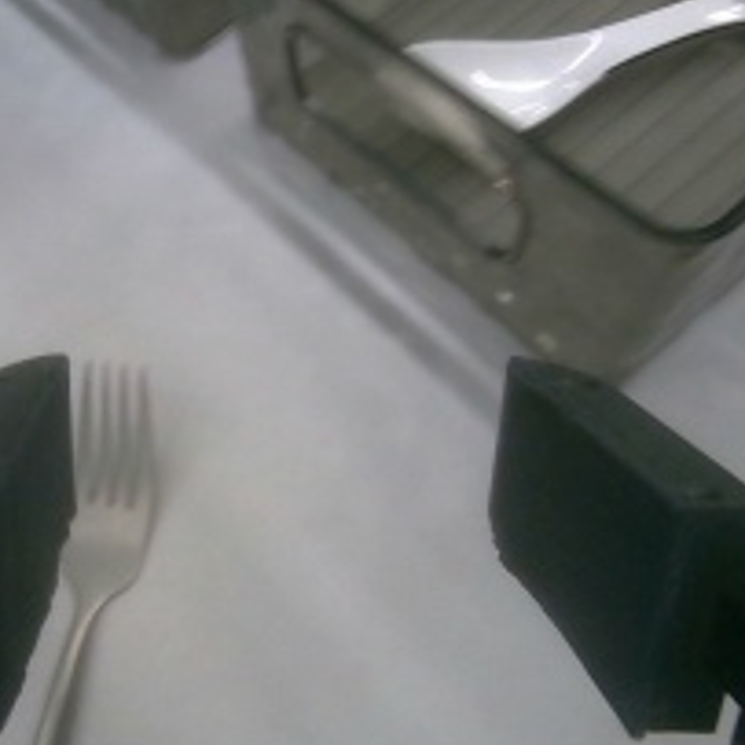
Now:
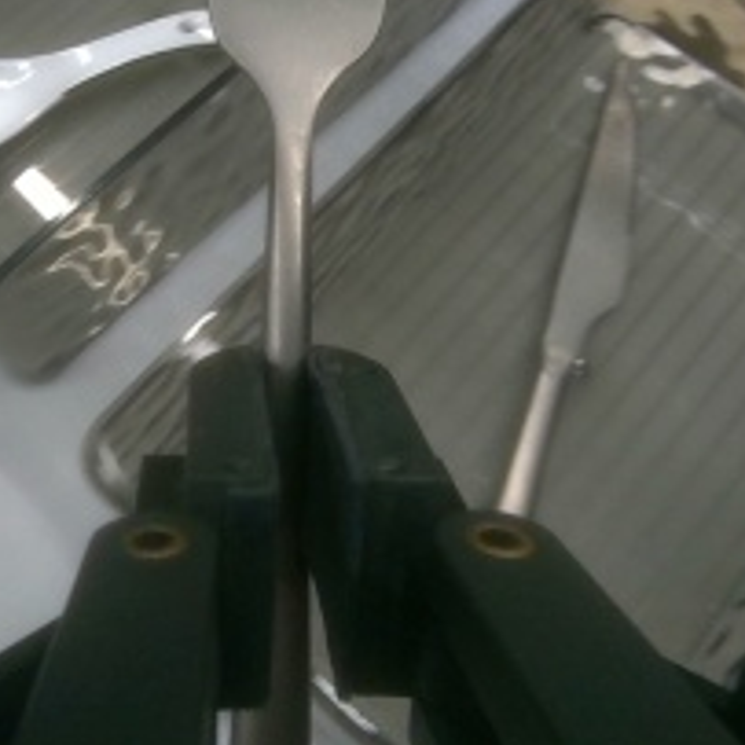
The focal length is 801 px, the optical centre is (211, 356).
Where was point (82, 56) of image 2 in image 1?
[622, 33]
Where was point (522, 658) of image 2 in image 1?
on the gripper
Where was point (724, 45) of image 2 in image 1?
out of view
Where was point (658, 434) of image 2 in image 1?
out of view
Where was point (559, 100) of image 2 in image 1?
out of view
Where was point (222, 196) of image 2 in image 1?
out of view
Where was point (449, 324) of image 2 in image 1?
out of view
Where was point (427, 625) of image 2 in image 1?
on the gripper
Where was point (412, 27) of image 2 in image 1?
out of view
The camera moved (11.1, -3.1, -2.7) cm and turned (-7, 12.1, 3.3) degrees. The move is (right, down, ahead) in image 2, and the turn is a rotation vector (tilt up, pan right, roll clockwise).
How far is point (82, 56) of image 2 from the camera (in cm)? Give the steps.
Match in image 1: (622, 33)
Lens distortion: small
Without the rotation = (622, 33) rotated by (7, -12.1, -3.3) degrees = (423, -74)
Parallax in x = 423 - 82 = 341 px
Pixels from centre = 423 - 211 = 212 px
Depth = (focal length * move right - pixels from centre * move ahead) / parallax = (801 * 11.1 - 212 * (-2.7)) / 341 = (8891.1 - (-572.4)) / 341 = 9463.5 / 341 = 27.8 cm
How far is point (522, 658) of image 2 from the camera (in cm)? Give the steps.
Match in image 1: it moves with the camera, so can't triangulate
Depth ~ 5.4 cm
